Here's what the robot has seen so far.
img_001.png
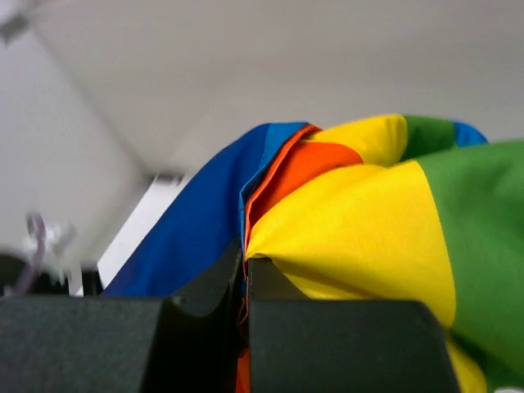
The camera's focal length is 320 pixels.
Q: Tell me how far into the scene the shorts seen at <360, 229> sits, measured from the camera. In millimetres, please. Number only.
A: 120
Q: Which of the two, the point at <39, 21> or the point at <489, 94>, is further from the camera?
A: point at <39, 21>
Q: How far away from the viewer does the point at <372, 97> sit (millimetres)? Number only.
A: 567
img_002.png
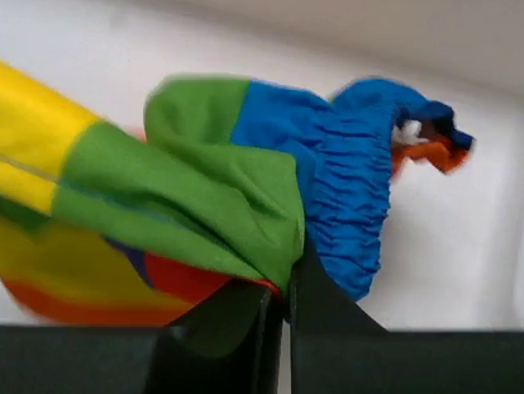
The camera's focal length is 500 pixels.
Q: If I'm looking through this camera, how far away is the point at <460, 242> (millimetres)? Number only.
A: 565
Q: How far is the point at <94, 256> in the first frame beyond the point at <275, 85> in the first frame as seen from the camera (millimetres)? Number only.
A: 303
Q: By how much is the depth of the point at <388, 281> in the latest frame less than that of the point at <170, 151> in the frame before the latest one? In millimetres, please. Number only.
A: 437
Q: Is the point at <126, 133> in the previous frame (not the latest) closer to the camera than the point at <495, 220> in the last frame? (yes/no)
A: No.
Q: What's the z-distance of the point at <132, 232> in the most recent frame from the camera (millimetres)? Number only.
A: 113
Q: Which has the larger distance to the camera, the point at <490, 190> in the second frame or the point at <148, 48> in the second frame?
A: point at <148, 48> in the second frame
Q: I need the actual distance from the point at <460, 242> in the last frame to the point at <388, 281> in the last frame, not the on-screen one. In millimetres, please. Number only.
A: 100
